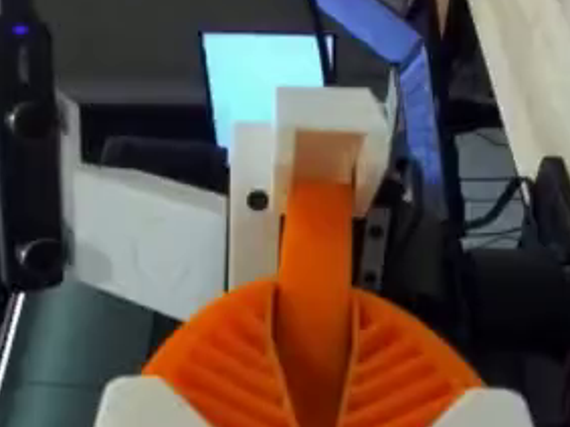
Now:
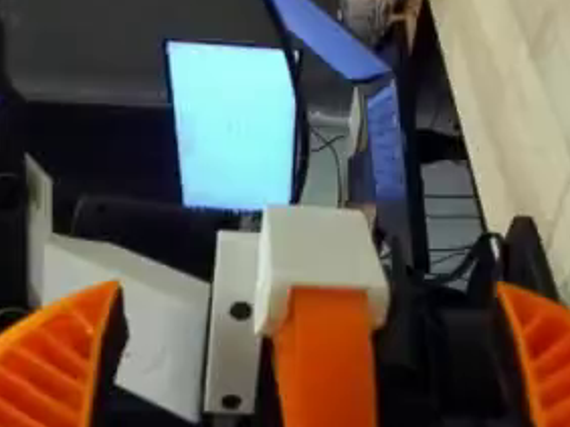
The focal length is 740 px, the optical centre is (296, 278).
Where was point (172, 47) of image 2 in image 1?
[207, 39]
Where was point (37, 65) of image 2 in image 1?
[78, 67]
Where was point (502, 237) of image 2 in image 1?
[531, 180]
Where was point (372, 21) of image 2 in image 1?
[406, 1]
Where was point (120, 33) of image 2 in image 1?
[157, 31]
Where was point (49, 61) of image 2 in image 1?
[90, 63]
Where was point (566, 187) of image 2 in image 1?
out of view
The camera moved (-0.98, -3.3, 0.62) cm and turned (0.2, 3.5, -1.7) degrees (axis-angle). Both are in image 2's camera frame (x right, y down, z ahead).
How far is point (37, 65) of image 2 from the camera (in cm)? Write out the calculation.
In image 1: (78, 67)
Lens distortion: small
With the camera's turn undone = (78, 67) rotated by (-0.2, -3.5, 1.7) degrees = (35, 58)
Disparity in y = 58 - 65 = -7 px, too small to triangulate
Depth ≈ 322.6 cm
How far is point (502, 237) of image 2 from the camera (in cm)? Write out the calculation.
In image 1: (531, 180)
Lens distortion: small
With the camera's turn undone = (531, 180) rotated by (-0.2, -3.5, 1.7) degrees = (485, 191)
Disparity in y = 191 - 237 = -46 px
Pixels from centre = 191 - 278 = -87 px
Depth = (focal length * move down - pixels from centre * move ahead) / disparity = (740 * (-3.3) - (-87) * 0.62) / (-46) = (-2442 - (-53.94)) / (-46) = -2388.06 / (-46) = 51.9 cm
